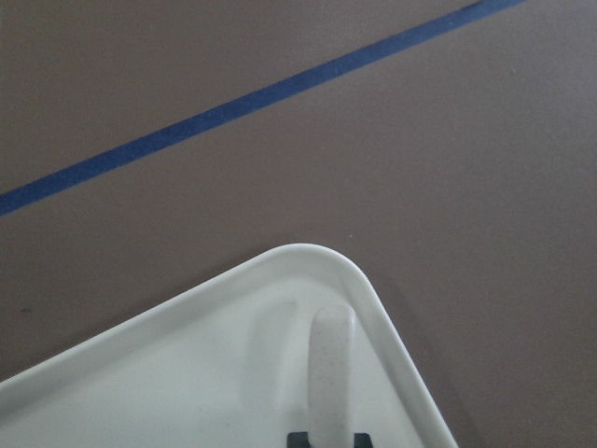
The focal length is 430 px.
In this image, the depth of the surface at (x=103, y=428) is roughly 18cm.
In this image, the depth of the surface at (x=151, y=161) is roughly 21cm.
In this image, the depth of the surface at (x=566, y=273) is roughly 21cm.
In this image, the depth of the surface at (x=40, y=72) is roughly 22cm.
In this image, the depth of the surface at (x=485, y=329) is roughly 20cm.
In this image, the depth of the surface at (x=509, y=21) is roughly 24cm.
